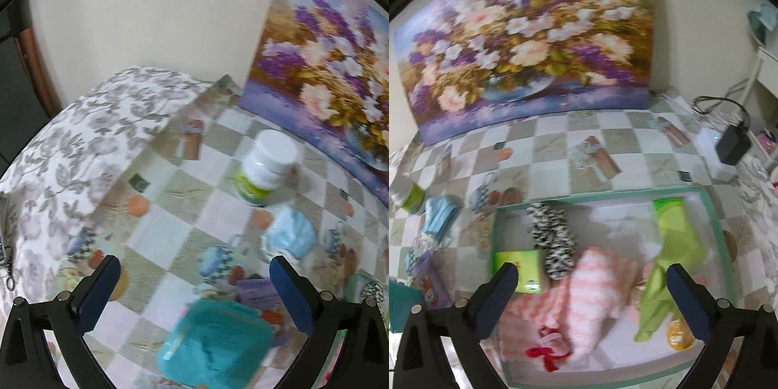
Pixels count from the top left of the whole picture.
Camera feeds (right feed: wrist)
* **the tray at pixel x=717, y=227 camera depth:** 20.3 centimeters
* **depth reading for pixel x=572, y=139:** 32.3 centimeters
* **pixel x=538, y=125 range from camera:** 35.3 centimeters
* **est. distance pixel x=514, y=351 to the tray at pixel x=717, y=227:** 30.7 centimeters
